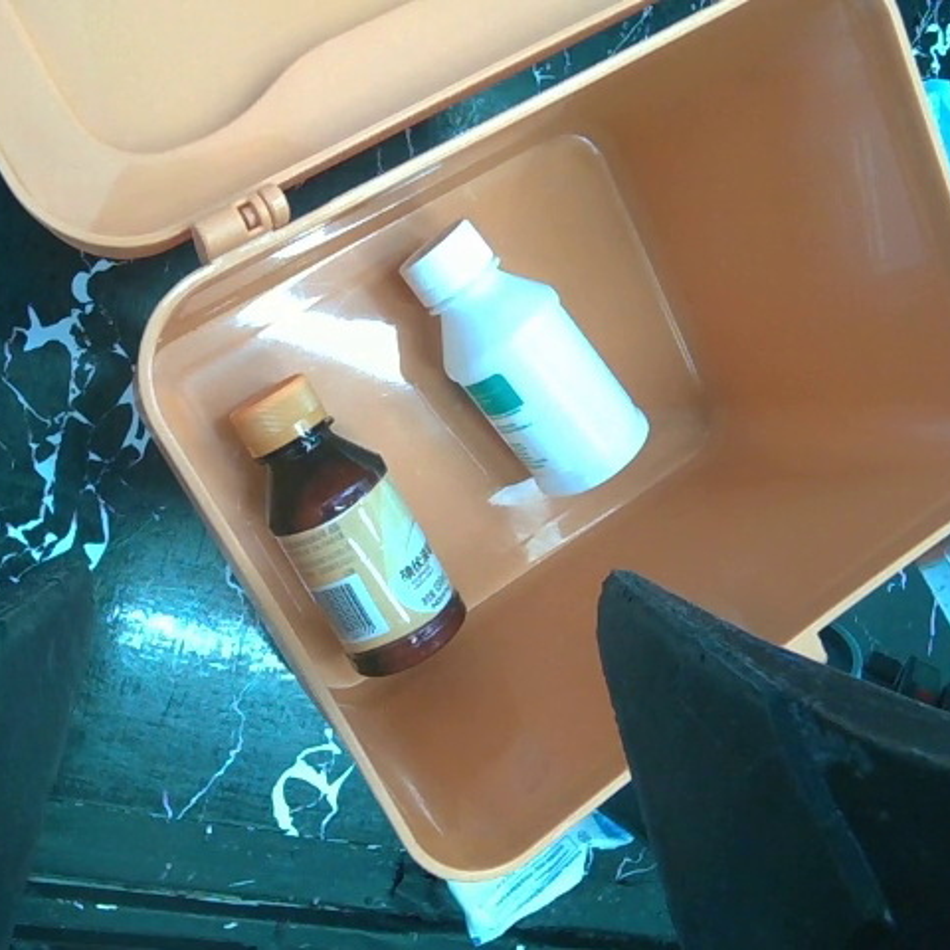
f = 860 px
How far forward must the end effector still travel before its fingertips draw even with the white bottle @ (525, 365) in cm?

12.8 cm.

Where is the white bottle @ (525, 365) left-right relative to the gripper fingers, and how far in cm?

5.8 cm to the right.

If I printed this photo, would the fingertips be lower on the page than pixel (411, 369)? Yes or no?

Yes.

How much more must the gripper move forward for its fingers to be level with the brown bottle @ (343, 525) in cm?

7.9 cm.

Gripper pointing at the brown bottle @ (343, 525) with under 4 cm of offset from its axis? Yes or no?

No.

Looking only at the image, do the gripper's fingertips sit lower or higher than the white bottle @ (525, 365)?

Lower.

